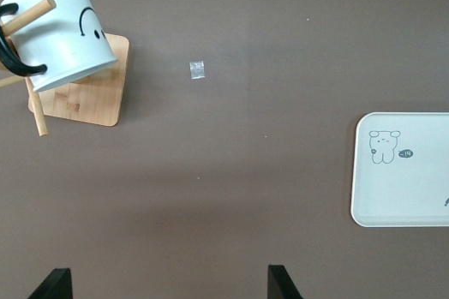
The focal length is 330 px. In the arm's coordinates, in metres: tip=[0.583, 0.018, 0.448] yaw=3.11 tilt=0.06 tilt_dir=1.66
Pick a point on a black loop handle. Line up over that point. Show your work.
Black loop handle: pixel (6, 55)
Where the gripper would land: (185, 146)
Error right in the picture ≈ -0.147 m
Error up in the picture ≈ 0.126 m
Picture right, in the arm's axes = (cos(yaw), sin(yaw)) = (cos(3.11), sin(3.11)) = (-1.000, 0.032)
Picture up, in the arm's axes = (-sin(yaw), cos(yaw)) = (-0.032, -1.000)
Move = error right × picture right + error up × picture up = -0.147 × (-1.000, 0.032) + 0.126 × (-0.032, -1.000) = (0.143, -0.131) m
New position = tip + move = (0.583, 0.018) + (0.143, -0.131) = (0.726, -0.113) m
Distance to move = √(0.143² + (-0.131)²) = 0.194 m
Lined up to begin with (within 0.02 m)? 0.194 ≥ 0.02, so no
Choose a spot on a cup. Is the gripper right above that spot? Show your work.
Cup: pixel (63, 46)
Where the gripper would land: (185, 146)
Error right in the picture ≈ -0.107 m
Error up in the picture ≈ 0.137 m
Picture right, in the arm's axes = (cos(yaw), sin(yaw)) = (cos(3.11), sin(3.11)) = (-1.000, 0.032)
Picture up, in the arm's axes = (-sin(yaw), cos(yaw)) = (-0.032, -1.000)
Move = error right × picture right + error up × picture up = -0.107 × (-1.000, 0.032) + 0.137 × (-0.032, -1.000) = (0.103, -0.140) m
New position = tip + move = (0.583, 0.018) + (0.103, -0.140) = (0.686, -0.122) m
Distance to move = √(0.103² + (-0.140)²) = 0.174 m
Lined up (within 0.02 m)? 0.174 ≥ 0.02, so no
